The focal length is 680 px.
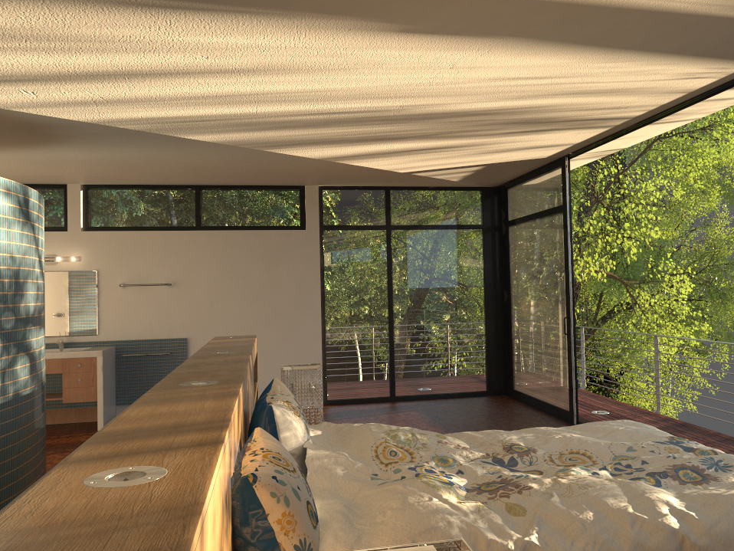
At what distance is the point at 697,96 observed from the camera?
418 cm

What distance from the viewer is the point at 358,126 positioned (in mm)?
3454

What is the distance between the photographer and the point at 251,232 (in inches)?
296

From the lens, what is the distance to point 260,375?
750 cm

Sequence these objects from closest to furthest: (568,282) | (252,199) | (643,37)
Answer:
(643,37) → (568,282) → (252,199)

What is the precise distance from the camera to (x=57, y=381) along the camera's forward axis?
7.20 metres

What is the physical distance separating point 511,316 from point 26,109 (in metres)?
6.12

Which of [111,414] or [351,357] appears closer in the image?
[111,414]

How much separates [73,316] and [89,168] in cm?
273

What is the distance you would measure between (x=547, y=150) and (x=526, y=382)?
2.79 meters

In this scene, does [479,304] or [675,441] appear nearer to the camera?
[675,441]

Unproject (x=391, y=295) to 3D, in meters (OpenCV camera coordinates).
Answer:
(0.29, 0.23, 7.82)

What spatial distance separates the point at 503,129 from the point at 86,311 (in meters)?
4.98

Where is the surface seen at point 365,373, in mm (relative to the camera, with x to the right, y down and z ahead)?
(-20, 1119, 7768)

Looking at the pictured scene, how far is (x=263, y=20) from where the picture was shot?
190 cm

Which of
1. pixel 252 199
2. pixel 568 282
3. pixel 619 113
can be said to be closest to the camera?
pixel 619 113

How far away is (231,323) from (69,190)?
216cm

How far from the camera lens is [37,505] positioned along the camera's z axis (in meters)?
1.11

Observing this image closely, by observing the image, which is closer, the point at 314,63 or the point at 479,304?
the point at 314,63

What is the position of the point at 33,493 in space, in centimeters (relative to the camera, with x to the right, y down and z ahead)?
(-55, 36, 117)

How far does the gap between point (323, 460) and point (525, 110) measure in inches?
90.1

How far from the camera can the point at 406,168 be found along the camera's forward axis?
5.28 m

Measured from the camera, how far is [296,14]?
1897mm
